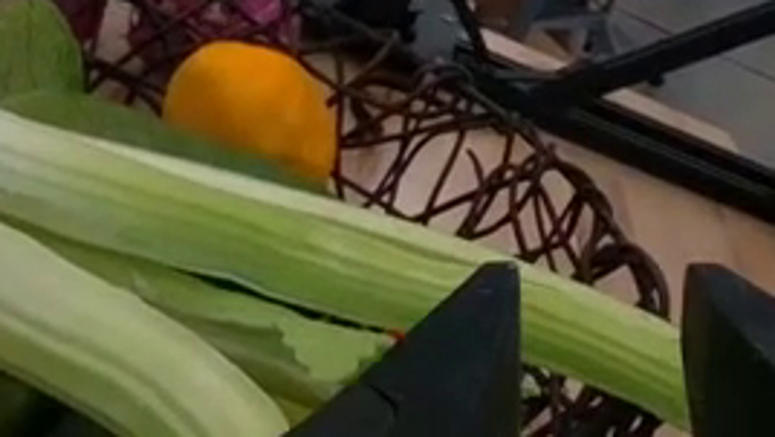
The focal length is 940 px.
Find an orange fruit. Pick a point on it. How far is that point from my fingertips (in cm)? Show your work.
Where the fingertips would meet: at (613, 314), depth ~ 11.0 cm
Orange fruit: at (247, 99), depth ~ 33.6 cm
Ahead = object depth - fingertip depth = 33.6 - 11.0 = 22.6 cm
Right of the fingertips ~ -11.0 cm
Down from the fingertips ~ -3.7 cm
Distance = sqrt(ahead**2 + right**2 + down**2) = sqrt(22.6**2 + (-11.0)**2 + (-3.7)**2) = 25.4 cm
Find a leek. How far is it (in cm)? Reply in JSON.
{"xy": [325, 256], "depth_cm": 18.4}
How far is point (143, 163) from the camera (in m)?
0.20
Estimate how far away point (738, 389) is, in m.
0.09
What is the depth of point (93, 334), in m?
0.17
